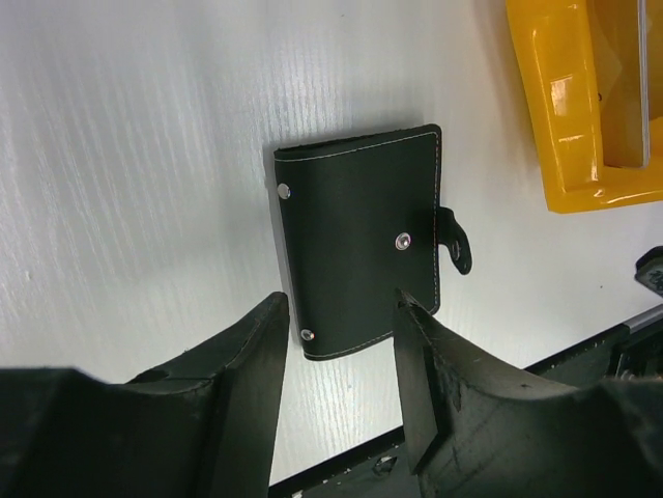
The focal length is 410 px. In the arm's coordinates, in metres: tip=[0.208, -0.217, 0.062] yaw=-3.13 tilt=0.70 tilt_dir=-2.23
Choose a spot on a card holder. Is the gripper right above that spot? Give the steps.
Card holder: at (367, 225)
Where the gripper would land: (301, 268)
Error right in the image ≈ 0.032 m
Error up in the image ≈ 0.017 m
Image right, in the arm's axes = (cos(yaw), sin(yaw)) = (cos(-3.13), sin(-3.13)) = (-1.000, -0.012)
Image up, in the arm's axes = (-sin(yaw), cos(yaw)) = (0.012, -1.000)
Move = error right × image right + error up × image up = 0.032 × (-1.000, -0.012) + 0.017 × (0.012, -1.000) = (-0.032, -0.017) m
New position = tip + move = (0.208, -0.217) + (-0.032, -0.017) = (0.176, -0.234) m
Length of the move = √((-0.032)² + (-0.017)²) = 0.036 m
Lined up (within 0.02 m)? 0.036 ≥ 0.02, so no
